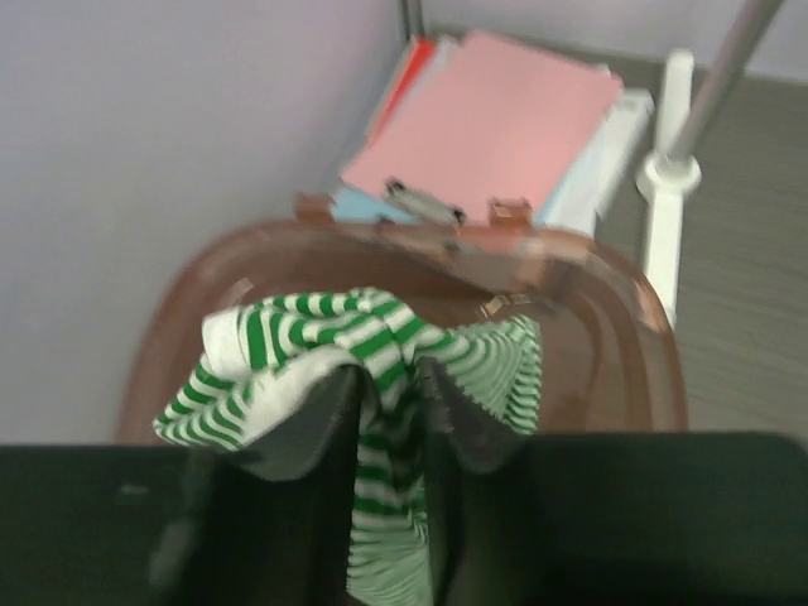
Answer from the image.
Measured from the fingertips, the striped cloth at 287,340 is 3.4 cm away.
